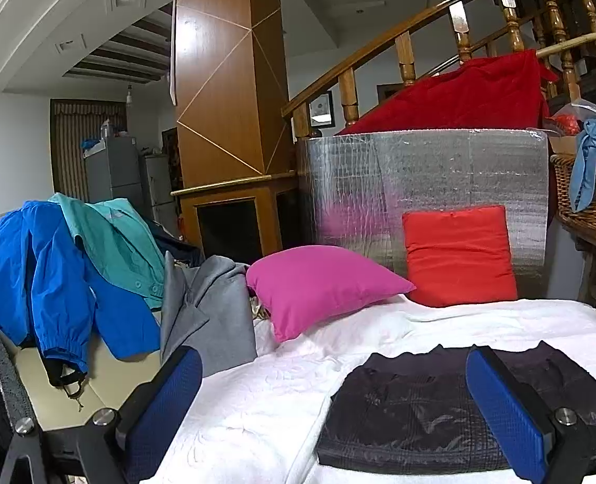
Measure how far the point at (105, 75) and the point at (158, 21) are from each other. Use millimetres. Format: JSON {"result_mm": 1375}
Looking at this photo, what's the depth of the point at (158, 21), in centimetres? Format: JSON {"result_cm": 284.0}
